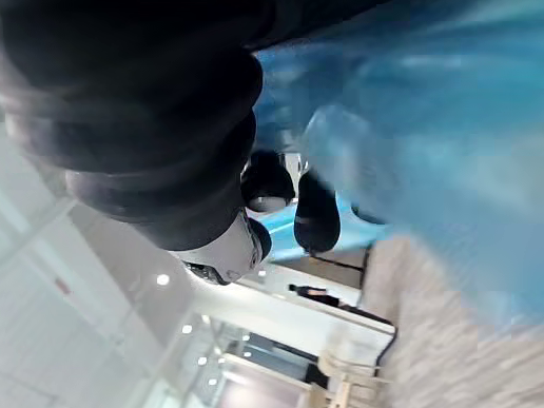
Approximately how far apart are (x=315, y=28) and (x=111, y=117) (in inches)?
3.94

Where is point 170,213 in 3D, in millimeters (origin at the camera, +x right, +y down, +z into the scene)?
(-33, 3, 104)

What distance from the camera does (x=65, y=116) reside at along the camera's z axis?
0.247 ft

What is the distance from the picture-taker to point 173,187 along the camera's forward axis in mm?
94

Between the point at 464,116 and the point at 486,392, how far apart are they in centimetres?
177.8

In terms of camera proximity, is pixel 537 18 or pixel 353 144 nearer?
pixel 537 18

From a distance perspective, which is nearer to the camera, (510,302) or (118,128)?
(118,128)

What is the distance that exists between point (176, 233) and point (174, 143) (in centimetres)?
6.0

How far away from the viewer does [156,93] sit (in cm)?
8.3

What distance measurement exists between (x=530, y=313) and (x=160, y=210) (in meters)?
0.136

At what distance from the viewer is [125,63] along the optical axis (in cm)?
9.9

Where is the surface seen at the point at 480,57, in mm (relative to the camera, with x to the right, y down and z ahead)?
(69, -49, 109)

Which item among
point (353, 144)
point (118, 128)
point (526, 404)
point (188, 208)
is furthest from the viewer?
point (526, 404)

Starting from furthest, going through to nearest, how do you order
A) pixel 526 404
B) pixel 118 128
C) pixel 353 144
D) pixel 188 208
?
pixel 526 404, pixel 353 144, pixel 188 208, pixel 118 128

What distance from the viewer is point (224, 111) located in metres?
0.102

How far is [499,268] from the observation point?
4.66 inches

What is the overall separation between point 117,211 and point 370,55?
12.3 cm

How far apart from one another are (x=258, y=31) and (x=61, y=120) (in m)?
0.072

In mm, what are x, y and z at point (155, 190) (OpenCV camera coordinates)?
(-34, -4, 94)

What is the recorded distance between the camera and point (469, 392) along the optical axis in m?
1.526

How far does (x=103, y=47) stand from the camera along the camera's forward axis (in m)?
0.120

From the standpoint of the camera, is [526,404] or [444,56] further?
[526,404]

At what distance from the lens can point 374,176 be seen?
0.147 meters
